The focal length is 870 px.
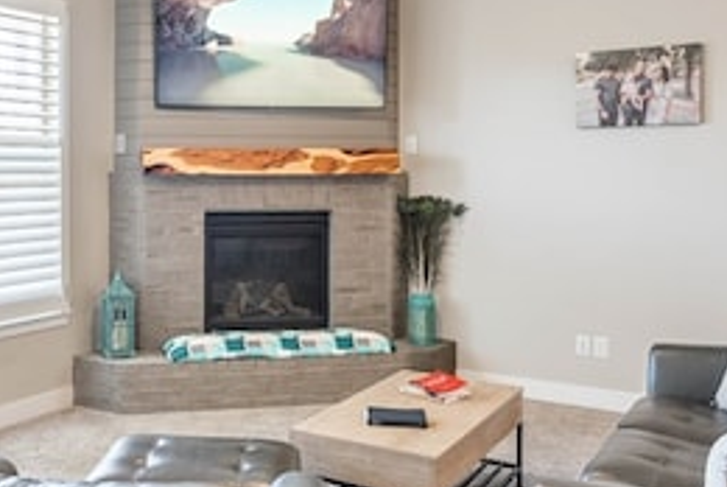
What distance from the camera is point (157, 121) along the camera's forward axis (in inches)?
204

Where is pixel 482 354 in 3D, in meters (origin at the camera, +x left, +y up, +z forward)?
(-0.72, -0.69, 5.80)

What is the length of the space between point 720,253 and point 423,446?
2.81m

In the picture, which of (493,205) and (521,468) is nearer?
(521,468)

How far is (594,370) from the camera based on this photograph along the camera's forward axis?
5.53m

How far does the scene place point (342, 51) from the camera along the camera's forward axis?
5.49m

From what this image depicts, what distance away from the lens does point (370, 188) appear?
5652 mm

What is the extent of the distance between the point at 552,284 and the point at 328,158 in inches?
61.5

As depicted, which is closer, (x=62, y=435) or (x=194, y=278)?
(x=62, y=435)

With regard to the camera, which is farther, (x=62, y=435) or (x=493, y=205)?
(x=493, y=205)

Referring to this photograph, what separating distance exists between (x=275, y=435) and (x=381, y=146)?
2065 millimetres

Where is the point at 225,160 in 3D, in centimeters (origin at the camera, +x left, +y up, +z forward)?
(86, 51, 522)

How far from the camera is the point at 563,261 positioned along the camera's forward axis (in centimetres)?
557

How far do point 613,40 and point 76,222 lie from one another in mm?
3342

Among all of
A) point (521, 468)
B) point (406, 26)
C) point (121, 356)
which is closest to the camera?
point (521, 468)

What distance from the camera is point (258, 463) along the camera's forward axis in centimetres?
284

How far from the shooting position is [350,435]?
125 inches

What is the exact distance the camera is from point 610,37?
17.5 ft

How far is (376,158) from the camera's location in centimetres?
557

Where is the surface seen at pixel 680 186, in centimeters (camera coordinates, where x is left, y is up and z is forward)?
(-174, 34, 524)

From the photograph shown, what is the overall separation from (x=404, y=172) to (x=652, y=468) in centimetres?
323

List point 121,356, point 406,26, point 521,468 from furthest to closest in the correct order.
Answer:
1. point 406,26
2. point 121,356
3. point 521,468

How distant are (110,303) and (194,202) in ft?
2.63
